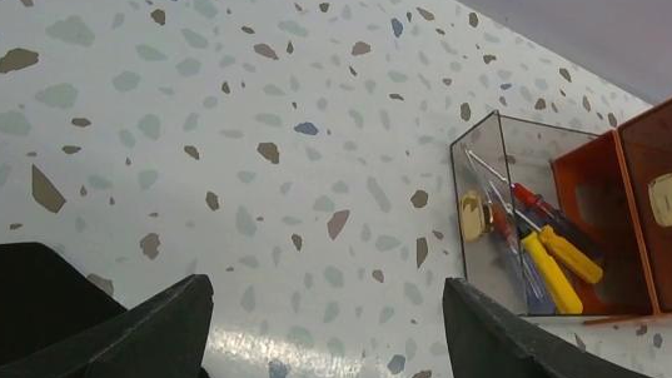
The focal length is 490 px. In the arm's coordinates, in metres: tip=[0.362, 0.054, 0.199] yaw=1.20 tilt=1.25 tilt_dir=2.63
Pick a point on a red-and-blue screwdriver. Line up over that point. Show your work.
Red-and-blue screwdriver: pixel (533, 202)
Spot straight below the gripper: (222, 347)
Gap right in the picture ≈ 0.255 m
Gap up in the picture ≈ 0.131 m
Picture right, in the arm's axes = (cos(yaw), sin(yaw)) = (cos(1.20), sin(1.20)) = (0.362, 0.932)
Picture up, in the arm's axes = (-sin(yaw), cos(yaw)) = (-0.932, 0.362)
Move = gap right * picture right + gap up * picture up = 0.255 * (0.362, 0.932) + 0.131 * (-0.932, 0.362) = (-0.030, 0.285) m
Target = tip + move = (0.362, 0.054) + (-0.030, 0.285) = (0.332, 0.339) m
Length of the move = sqrt((-0.030)^2 + 0.285^2) = 0.287 m
Lined up before moving (within 0.02 m)? 0.287 >= 0.02, so no
